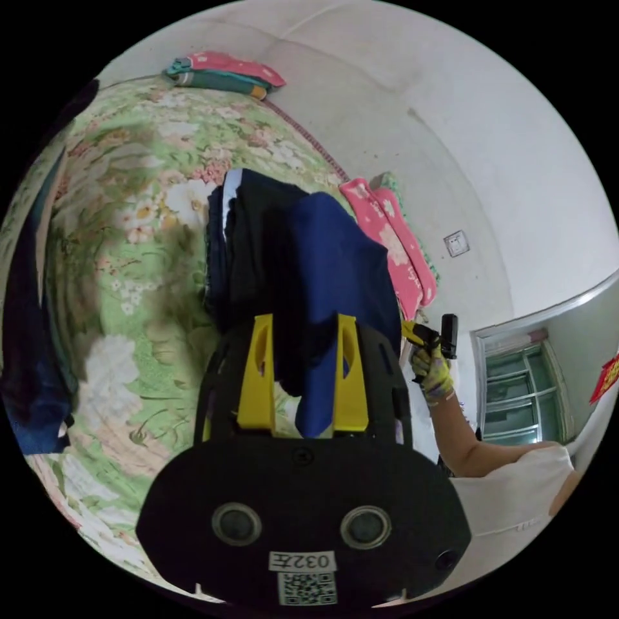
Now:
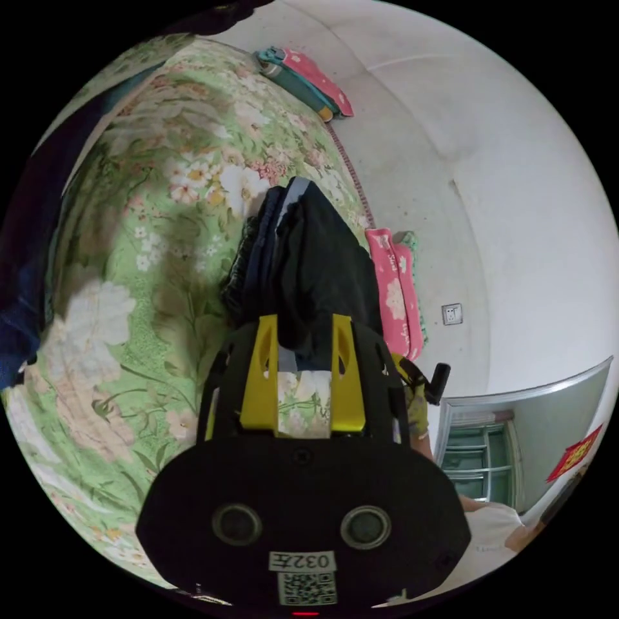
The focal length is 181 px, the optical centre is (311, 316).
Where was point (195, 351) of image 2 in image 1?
[196, 363]
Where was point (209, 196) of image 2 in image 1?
[162, 224]
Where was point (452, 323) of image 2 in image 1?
[460, 253]
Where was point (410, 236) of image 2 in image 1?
[387, 177]
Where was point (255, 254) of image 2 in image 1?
[213, 259]
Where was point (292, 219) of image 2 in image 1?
[233, 215]
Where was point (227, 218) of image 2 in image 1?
[185, 235]
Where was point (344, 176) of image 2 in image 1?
[299, 142]
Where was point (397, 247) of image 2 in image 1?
[377, 193]
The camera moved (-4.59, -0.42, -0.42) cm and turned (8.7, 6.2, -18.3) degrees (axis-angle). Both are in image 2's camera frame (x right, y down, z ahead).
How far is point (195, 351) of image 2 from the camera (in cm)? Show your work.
Same point in image 1: (196, 363)
Lens distortion: too large to triangulate
Estimated depth ~ 16.0 cm
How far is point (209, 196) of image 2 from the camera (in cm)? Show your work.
Same point in image 1: (162, 224)
Lens distortion: too large to triangulate
Estimated depth ~ 18.5 cm
